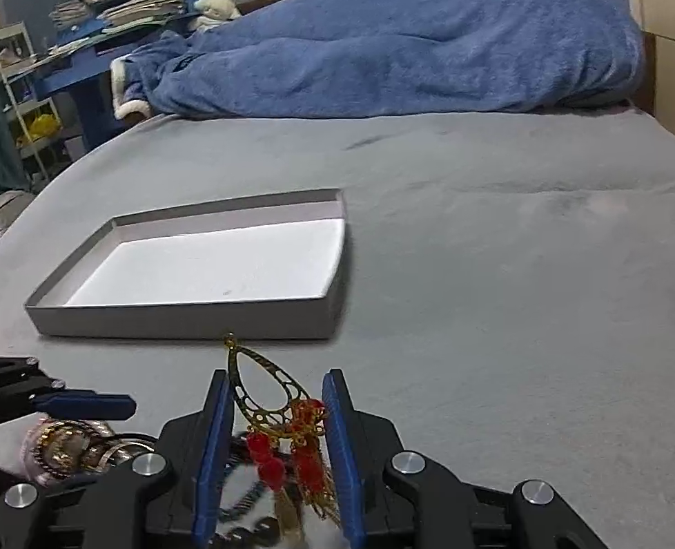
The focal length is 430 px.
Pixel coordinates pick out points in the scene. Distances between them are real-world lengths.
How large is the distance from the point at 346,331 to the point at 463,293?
101 millimetres

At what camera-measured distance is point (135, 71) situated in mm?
990

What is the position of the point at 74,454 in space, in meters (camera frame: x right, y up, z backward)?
(-0.170, -0.120, -0.223)

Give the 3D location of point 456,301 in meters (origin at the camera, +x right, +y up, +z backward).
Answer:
(0.094, -0.021, -0.325)

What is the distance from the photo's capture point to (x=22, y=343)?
33.5cm

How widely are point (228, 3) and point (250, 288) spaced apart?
1.611 meters

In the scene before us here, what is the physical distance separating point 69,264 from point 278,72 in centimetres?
78.8

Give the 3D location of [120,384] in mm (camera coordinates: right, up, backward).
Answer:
(-162, -84, -283)

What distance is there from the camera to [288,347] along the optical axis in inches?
11.93

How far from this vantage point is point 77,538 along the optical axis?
55mm

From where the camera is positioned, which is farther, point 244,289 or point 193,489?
point 244,289

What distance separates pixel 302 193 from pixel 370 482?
391 millimetres

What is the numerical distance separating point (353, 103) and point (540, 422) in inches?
34.53

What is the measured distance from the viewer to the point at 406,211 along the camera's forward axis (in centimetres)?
46.6

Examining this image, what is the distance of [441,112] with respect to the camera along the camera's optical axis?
0.893 m

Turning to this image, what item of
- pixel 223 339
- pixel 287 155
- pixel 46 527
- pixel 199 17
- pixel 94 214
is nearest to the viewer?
pixel 46 527

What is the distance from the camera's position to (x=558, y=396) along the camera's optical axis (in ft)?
0.766

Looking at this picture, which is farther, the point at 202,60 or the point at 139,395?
the point at 202,60

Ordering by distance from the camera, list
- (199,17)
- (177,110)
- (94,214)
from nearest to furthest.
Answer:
(94,214) < (177,110) < (199,17)

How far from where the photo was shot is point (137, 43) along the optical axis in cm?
125.7

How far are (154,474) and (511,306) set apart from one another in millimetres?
296

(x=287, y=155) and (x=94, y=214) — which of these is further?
(x=287, y=155)

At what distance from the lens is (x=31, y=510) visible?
0.171 feet
